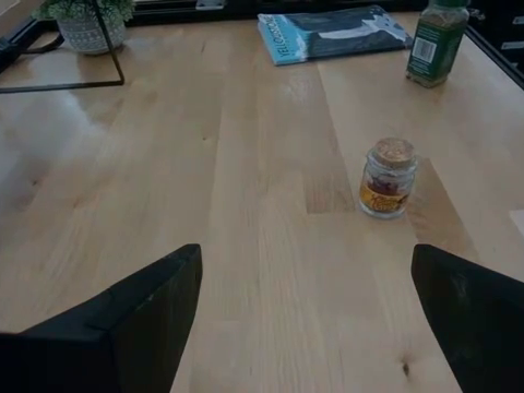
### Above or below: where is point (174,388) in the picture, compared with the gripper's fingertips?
below

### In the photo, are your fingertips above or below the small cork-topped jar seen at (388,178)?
below

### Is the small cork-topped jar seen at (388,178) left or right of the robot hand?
right

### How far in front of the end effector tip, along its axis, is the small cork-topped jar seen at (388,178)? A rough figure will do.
approximately 16 cm

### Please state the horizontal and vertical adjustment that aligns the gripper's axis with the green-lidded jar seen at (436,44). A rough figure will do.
right by 18 cm, up by 9 cm

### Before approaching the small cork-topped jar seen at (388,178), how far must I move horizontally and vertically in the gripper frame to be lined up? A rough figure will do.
right by 7 cm, down by 2 cm

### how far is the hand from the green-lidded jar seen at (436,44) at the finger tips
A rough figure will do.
approximately 40 cm

